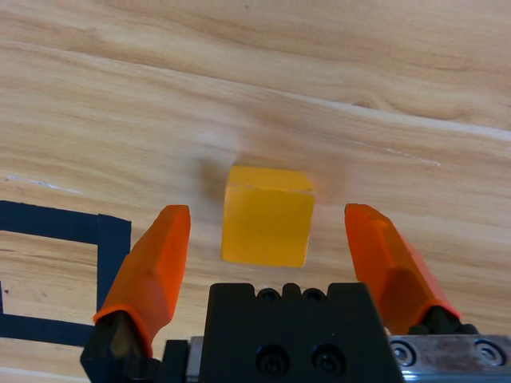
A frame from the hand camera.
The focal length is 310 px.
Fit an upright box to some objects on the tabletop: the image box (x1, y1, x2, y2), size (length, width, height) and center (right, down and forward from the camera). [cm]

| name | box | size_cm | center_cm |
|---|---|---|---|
| yellow cube | [222, 165, 315, 267] | [3.9, 3.9, 4.3] | [0.5, 0.9, 16.0] |

